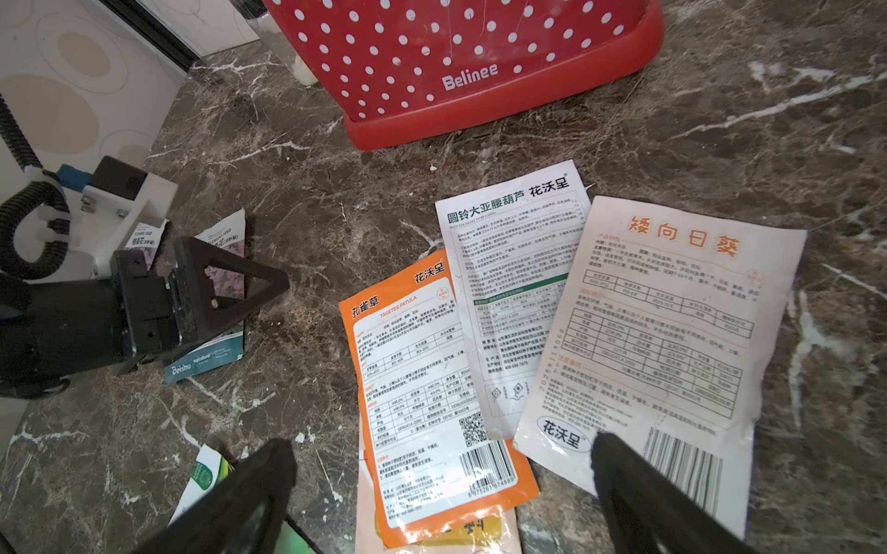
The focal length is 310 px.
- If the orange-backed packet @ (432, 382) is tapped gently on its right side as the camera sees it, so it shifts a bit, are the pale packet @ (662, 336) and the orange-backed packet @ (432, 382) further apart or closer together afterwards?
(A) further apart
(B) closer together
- A
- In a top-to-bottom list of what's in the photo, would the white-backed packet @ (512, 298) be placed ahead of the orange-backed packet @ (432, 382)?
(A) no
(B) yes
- B
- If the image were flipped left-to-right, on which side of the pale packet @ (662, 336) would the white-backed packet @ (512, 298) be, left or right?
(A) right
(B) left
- A
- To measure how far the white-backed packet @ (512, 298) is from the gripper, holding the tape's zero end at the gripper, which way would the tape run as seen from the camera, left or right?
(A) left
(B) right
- B
